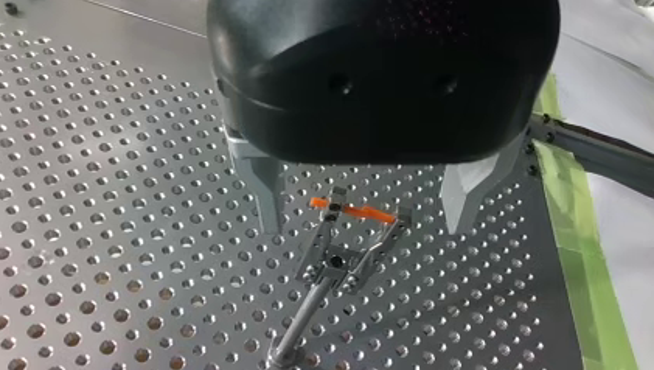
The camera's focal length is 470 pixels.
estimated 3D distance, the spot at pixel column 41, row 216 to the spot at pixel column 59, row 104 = 10 cm
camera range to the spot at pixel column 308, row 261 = 20 cm
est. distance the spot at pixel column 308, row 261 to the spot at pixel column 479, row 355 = 20 cm
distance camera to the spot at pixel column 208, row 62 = 44 cm
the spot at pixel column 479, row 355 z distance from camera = 33 cm
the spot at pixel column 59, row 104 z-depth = 37 cm
